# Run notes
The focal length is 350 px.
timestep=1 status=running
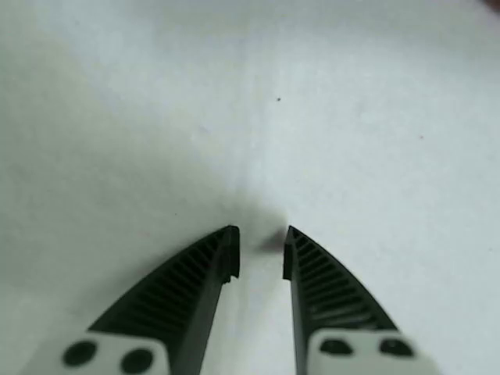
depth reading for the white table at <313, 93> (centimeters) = 11.7
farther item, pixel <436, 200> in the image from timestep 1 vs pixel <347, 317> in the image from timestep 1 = pixel <436, 200> in the image from timestep 1
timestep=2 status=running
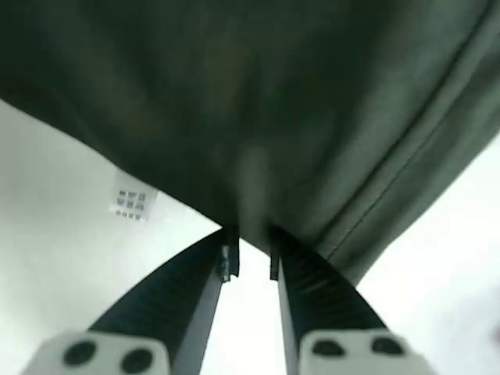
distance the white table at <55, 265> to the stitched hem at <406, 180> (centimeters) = 16.0
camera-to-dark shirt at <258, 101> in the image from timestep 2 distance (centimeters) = 12.8
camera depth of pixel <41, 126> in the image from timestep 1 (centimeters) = 10.0
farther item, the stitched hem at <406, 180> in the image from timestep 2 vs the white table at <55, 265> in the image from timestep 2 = white table
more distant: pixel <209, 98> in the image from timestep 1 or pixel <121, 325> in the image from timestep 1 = pixel <209, 98> in the image from timestep 1
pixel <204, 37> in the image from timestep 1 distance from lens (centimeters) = 10.6
